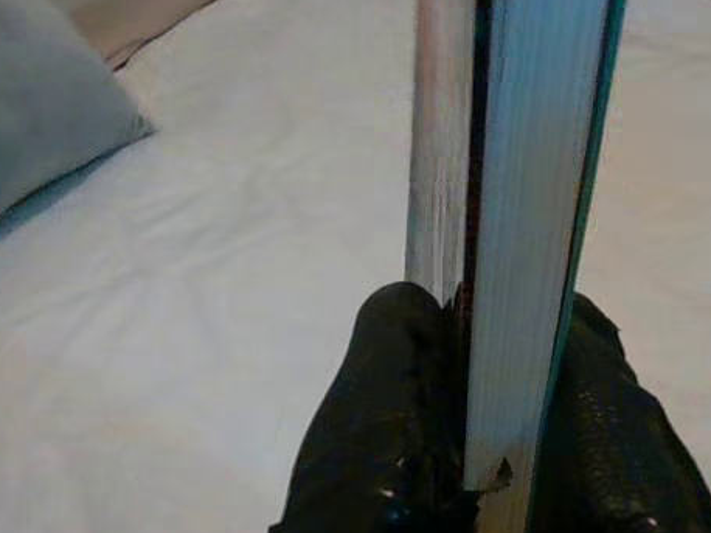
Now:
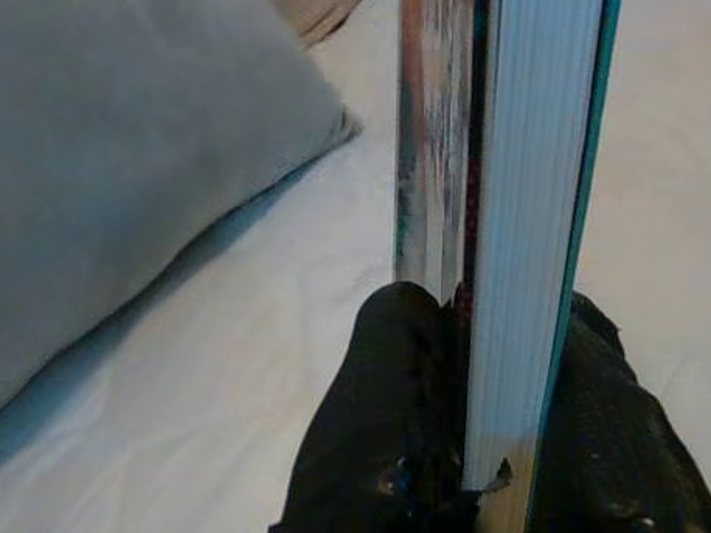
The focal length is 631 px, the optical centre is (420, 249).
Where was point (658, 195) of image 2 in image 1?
[369, 146]
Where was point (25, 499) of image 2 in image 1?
out of view
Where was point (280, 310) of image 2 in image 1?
[108, 230]
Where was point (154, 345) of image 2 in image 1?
[0, 264]
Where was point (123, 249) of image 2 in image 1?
out of view
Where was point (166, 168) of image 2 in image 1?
[6, 131]
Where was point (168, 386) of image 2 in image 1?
[20, 282]
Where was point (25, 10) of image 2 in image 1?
out of view
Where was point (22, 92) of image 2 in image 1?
out of view
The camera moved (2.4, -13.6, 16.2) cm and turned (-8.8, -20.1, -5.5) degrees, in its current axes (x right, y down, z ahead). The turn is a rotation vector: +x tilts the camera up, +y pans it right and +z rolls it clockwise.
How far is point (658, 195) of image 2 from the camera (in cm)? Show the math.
Same point in image 1: (369, 146)
Lens distortion: small
Without the rotation = (369, 146) rotated by (8.8, 20.1, 5.5) degrees = (613, 43)
Disparity in y = 43 − 195 = -152 px
Pixels from centre = 43 − 249 = -206 px
Depth = (focal length × move down − pixels from centre × move ahead) / disparity = (631 × (-13.6) − (-206) × 16.2) / (-152) = (-8581.6 − (-3337.2)) / (-152) = -5244.4 / (-152) = 34.5 cm
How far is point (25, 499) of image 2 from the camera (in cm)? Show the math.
Same point in image 1: out of view, so can't triangulate
Depth by eye ≈ 29.2 cm
